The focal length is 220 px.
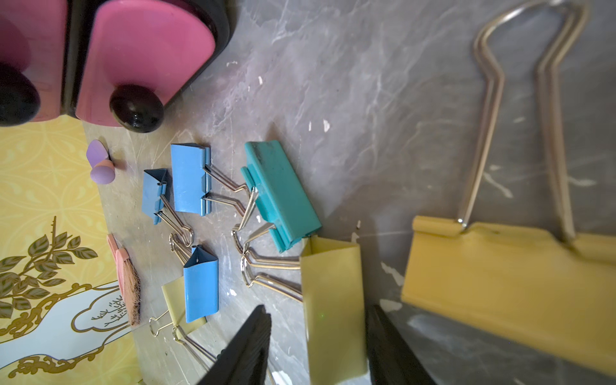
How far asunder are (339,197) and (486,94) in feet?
0.202

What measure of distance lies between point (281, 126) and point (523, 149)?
9.9 centimetres

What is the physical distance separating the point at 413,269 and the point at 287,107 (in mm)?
91

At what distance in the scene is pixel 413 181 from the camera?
3.19 inches

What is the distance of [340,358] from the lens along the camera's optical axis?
8.9 centimetres

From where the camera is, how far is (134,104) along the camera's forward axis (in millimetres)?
147

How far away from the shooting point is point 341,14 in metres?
0.089

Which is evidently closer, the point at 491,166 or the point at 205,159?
the point at 491,166

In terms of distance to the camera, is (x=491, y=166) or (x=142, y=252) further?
(x=142, y=252)

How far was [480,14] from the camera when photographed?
6.4 cm

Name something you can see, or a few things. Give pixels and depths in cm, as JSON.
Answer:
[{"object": "pale yellow clip", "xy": [333, 293], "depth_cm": 8.9}]

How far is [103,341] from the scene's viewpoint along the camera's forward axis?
1.636ft

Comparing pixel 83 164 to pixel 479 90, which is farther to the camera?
pixel 83 164

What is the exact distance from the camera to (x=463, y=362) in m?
0.078

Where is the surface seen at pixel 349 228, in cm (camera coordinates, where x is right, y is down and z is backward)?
(1.6, 1.5, -10.0)

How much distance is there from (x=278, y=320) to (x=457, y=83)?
0.493 ft

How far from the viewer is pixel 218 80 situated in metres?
0.150

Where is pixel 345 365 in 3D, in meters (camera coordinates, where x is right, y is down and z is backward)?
(0.013, 0.066, -0.090)
